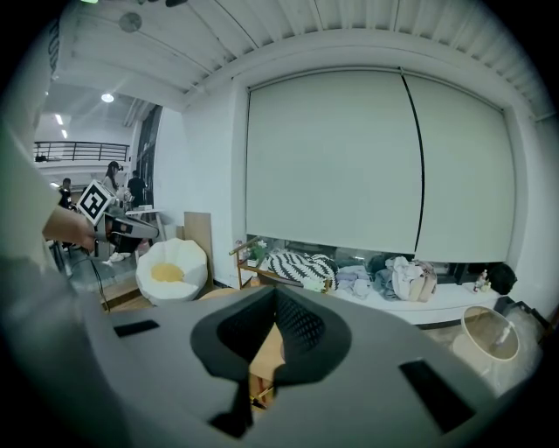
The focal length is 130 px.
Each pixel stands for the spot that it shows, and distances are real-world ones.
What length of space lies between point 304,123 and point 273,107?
1.437 feet

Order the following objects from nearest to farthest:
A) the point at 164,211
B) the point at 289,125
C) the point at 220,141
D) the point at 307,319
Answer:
the point at 307,319, the point at 289,125, the point at 220,141, the point at 164,211

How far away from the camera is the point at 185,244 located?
5.052 feet

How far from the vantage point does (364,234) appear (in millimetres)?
1032

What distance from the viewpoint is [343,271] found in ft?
3.92

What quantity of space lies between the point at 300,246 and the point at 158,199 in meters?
2.90

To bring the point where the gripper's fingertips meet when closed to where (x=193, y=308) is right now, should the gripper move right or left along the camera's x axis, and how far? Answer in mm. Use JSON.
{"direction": "left", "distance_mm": 40}

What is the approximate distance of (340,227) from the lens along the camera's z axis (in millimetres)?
1111

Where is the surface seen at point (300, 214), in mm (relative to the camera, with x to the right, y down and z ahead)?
(212, -70, 1244)

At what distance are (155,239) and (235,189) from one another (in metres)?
1.58

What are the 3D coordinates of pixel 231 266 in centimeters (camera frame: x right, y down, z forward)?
(-53.4, 51.7, 146.1)

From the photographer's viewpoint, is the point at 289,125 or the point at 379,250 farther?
the point at 289,125

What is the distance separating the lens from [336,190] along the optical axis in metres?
1.08

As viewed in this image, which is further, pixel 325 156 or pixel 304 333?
pixel 325 156

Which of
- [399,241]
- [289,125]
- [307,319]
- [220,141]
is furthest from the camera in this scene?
[220,141]

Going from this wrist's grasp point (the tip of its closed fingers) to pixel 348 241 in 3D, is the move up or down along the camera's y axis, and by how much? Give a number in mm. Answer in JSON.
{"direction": "down", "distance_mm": 116}

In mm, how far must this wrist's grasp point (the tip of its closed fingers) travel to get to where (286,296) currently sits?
20

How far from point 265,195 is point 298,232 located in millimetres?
512

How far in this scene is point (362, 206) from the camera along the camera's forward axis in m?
1.01

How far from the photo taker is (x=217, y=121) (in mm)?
1265

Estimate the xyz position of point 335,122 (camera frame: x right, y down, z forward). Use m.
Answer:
(0.525, -0.896, 0.976)

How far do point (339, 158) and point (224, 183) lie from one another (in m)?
1.16

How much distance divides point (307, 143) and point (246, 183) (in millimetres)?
762

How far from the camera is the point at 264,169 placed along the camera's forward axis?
1.33 meters

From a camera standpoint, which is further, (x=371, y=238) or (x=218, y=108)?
(x=218, y=108)

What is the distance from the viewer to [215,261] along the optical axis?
1.58m

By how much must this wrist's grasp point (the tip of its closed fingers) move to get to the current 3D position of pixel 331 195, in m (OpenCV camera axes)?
(0.479, -0.286, 0.998)
